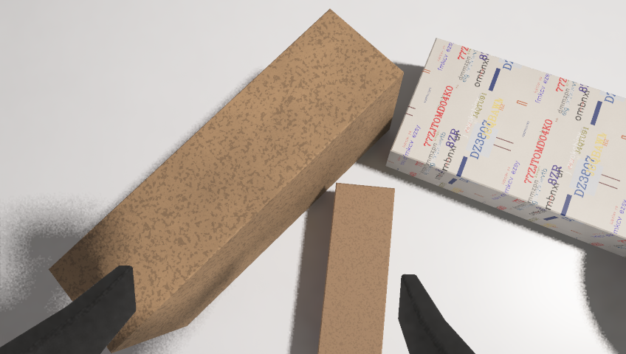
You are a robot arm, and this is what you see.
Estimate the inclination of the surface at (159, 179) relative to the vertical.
90 degrees
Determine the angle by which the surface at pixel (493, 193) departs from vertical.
1 degree
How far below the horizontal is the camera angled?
77 degrees
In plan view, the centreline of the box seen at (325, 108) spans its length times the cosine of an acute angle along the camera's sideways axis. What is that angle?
44 degrees
